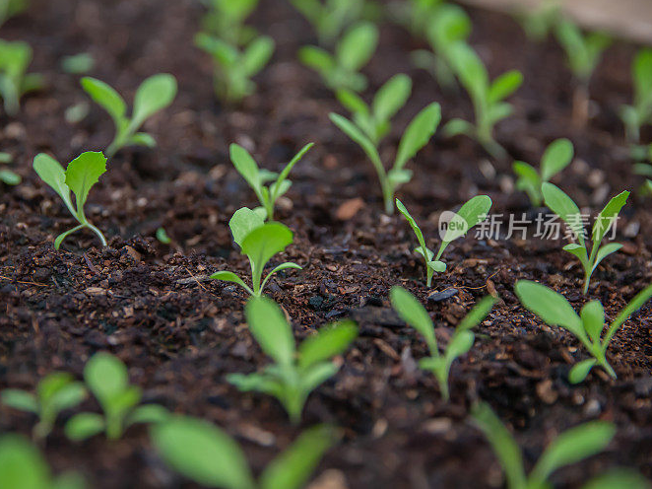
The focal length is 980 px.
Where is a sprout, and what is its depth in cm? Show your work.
Pixel: (380, 126)
Edges: (380, 89), (393, 212)
Apparent size = √((393 − 380)² + (212 − 89)²) = 124 px
Physical size ≈ 5.0 cm
Distance = focal length × physical size / apparent size = 980 × 5.0 / 124 = 39.5 cm
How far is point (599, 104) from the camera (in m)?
0.492
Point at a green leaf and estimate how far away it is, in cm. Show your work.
Pixel: (572, 448)
Edges: (529, 477), (613, 424)
Apparent size = √((613 − 529)² + (477 − 424)²) = 99 px
Physical size ≈ 2.7 cm
Distance = focal length × physical size / apparent size = 980 × 2.7 / 99 = 26.7 cm
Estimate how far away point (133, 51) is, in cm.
50.9
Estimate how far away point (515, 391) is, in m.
0.315
